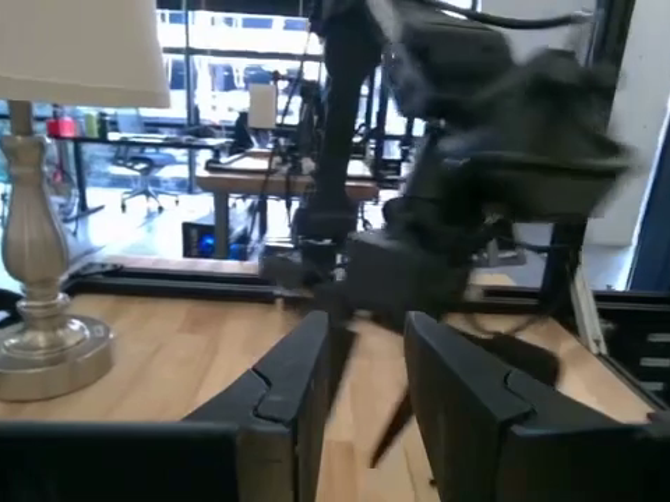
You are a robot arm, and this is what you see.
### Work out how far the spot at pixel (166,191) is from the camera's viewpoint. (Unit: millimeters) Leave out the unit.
4132

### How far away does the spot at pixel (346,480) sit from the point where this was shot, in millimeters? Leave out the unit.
353

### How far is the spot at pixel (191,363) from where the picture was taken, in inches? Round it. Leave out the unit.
20

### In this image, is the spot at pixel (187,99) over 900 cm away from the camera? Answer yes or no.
no

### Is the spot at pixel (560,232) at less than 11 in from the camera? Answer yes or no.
no

